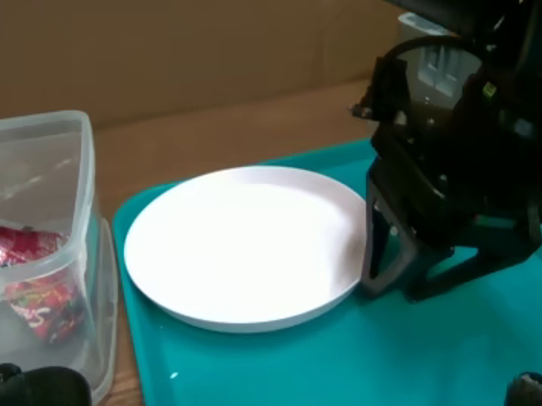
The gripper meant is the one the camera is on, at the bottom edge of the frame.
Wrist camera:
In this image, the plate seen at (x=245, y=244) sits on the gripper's left.
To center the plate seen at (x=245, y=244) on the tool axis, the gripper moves 2 cm left and 12 cm down.
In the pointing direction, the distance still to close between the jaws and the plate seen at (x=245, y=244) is 26 cm.
